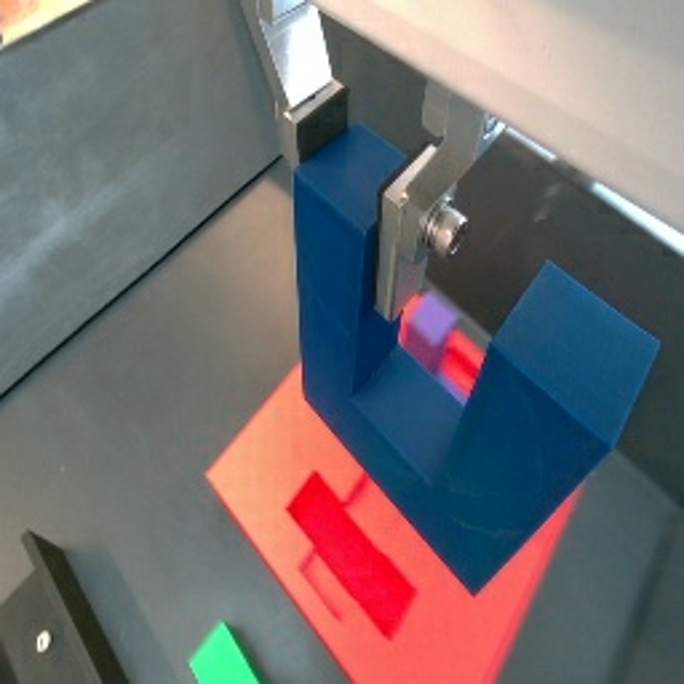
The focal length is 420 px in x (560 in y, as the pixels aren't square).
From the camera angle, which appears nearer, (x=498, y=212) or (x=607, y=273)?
(x=607, y=273)

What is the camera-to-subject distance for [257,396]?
42.8 centimetres

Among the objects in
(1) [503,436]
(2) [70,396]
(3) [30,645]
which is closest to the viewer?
(1) [503,436]

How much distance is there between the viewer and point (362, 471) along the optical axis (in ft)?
1.12

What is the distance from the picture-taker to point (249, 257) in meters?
0.50

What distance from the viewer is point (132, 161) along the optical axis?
1.561 ft

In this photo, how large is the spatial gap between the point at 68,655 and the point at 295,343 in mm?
281

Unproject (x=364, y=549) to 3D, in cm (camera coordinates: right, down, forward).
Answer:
(2.5, 13.0, 34.7)

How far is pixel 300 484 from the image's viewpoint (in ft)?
1.10

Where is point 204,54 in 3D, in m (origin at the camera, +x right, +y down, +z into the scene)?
(-0.162, -0.268, 0.515)

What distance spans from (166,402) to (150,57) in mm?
306

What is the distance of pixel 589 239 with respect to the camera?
1.176 ft

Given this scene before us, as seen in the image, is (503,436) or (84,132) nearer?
(503,436)

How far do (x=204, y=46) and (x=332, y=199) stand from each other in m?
0.48

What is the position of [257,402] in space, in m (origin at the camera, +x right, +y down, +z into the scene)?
(-0.078, 0.046, 0.425)

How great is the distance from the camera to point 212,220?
1.725ft

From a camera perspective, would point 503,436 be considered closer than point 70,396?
Yes

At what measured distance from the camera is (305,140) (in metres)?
0.13

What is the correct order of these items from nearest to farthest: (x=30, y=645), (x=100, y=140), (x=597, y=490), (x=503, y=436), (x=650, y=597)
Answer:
(x=503, y=436) → (x=30, y=645) → (x=650, y=597) → (x=597, y=490) → (x=100, y=140)

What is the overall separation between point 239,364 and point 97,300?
0.17 m

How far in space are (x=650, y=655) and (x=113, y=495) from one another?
1.527 ft

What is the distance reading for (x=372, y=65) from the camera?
43.6 cm

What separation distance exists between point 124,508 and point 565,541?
0.40 metres
